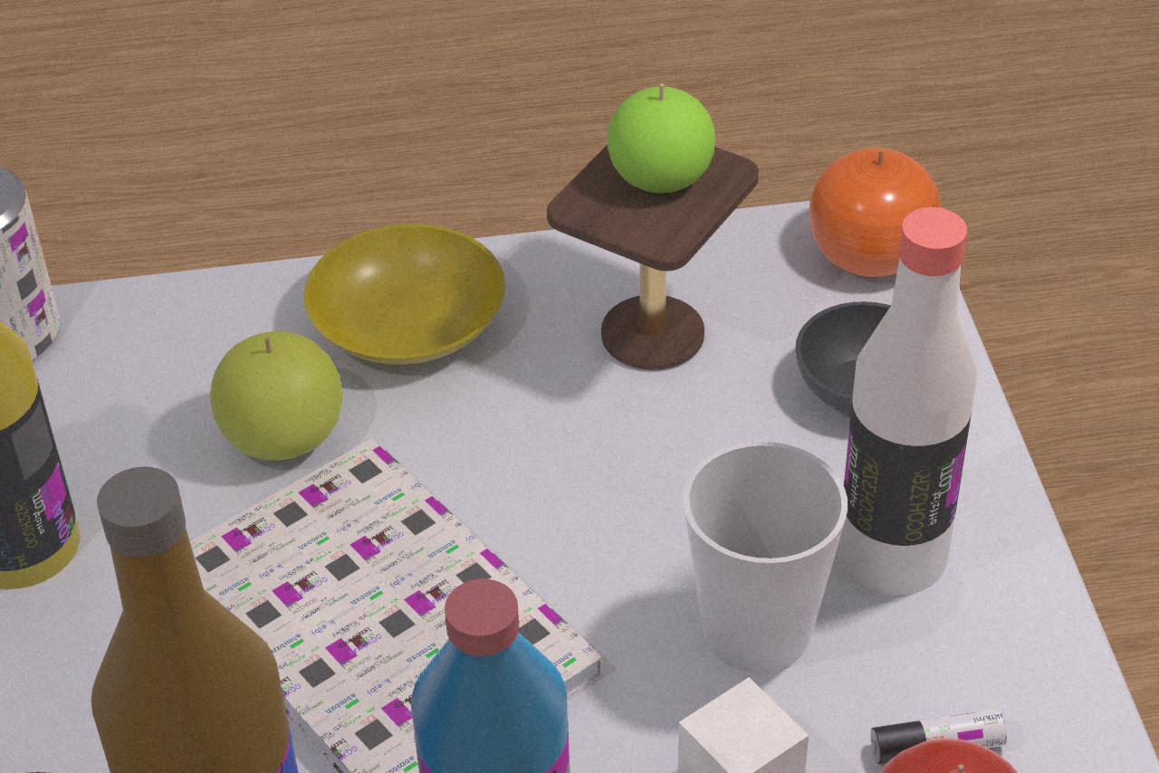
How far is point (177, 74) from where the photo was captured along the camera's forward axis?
100.58 inches

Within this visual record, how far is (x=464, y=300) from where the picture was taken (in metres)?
1.283

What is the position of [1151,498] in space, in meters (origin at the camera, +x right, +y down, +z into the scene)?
(0.554, 0.108, 2.026)

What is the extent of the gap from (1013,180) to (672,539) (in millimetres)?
1343

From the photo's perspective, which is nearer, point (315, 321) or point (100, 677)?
point (100, 677)

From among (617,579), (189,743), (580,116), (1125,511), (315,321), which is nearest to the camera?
(189,743)

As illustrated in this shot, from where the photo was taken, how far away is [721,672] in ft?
3.554

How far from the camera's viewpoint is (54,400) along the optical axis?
4.057 feet

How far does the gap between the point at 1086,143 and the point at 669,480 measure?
139.4cm

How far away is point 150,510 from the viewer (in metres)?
0.765

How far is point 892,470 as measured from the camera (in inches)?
41.43

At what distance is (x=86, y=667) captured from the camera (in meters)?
1.094

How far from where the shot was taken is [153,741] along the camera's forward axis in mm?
820

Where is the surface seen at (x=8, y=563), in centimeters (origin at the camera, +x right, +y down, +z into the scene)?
(-30.5, 9.5, 111.8)

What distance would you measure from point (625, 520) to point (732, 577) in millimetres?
148

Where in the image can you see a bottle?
(489, 692)

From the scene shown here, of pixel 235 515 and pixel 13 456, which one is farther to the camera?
pixel 235 515

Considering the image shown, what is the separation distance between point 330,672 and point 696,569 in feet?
0.641
